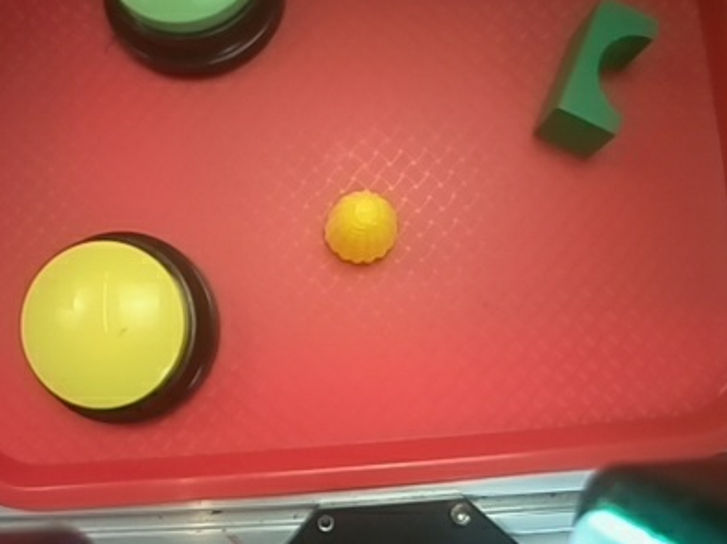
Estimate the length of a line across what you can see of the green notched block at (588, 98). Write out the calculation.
Actual size ≈ 6.7 cm
Edges: (568, 151), (626, 5)
Size in the image = √((626 - 568)² + (151 - 5)²) = 157 px
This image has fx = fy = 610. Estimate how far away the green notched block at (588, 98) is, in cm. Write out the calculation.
Depth = focal length · actual size / size in the image = 610 · 6.7 / 157 = 26.0 cm
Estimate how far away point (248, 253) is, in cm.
28.8
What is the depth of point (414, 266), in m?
0.288
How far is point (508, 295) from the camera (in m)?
0.288
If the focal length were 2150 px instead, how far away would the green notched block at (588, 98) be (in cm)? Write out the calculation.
Depth = focal length · actual size / size in the image = 2150 · 6.7 / 157 = 91.8 cm
